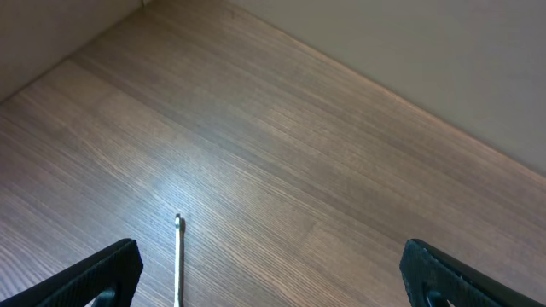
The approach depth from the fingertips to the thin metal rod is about 205 millimetres.
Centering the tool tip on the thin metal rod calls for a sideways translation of 119 millimetres to the left.
